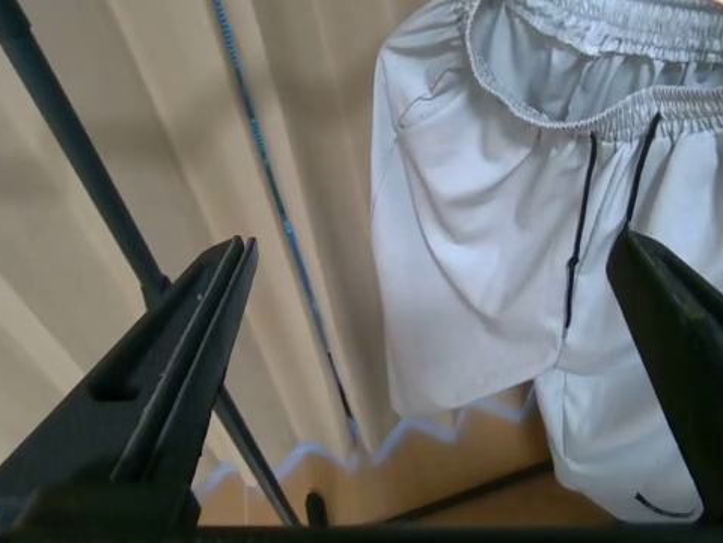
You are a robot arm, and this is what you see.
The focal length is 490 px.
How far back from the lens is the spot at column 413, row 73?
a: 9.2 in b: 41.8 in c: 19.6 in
c

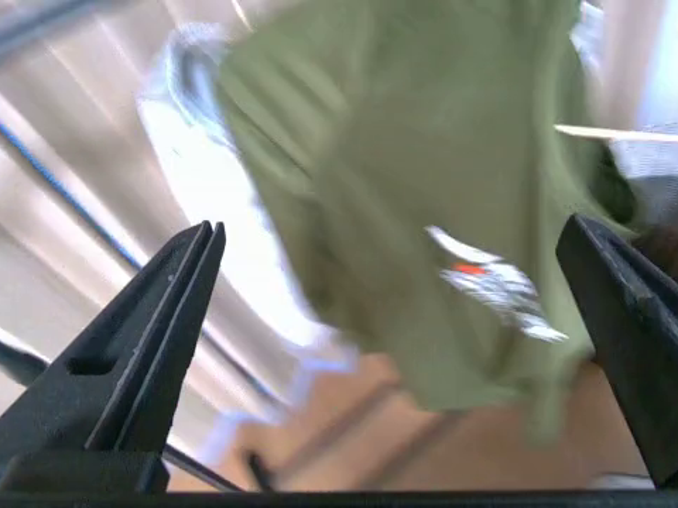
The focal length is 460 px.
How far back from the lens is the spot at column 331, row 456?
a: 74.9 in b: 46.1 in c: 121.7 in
b

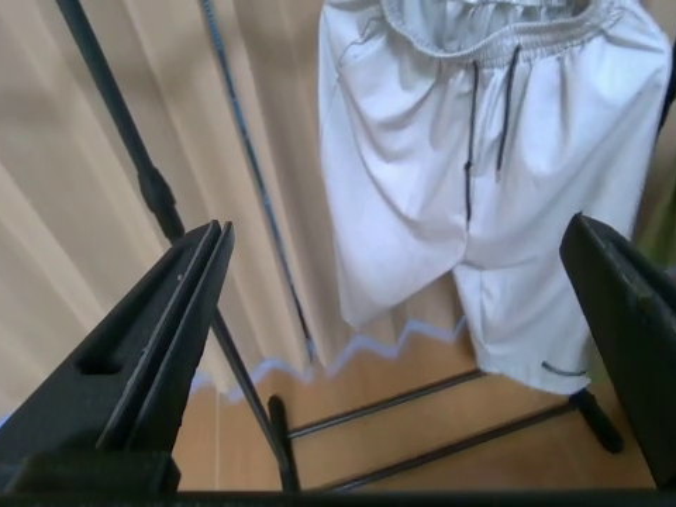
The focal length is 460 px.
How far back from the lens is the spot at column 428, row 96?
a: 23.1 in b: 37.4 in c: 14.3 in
a

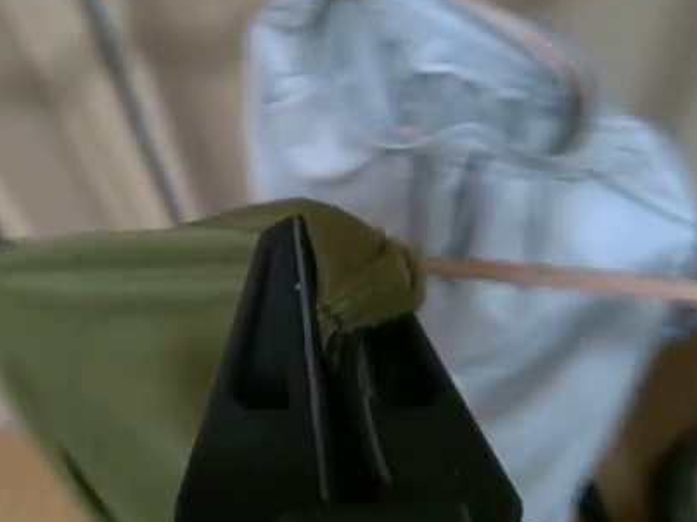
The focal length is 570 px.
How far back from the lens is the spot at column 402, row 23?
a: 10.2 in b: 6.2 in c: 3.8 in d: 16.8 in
d

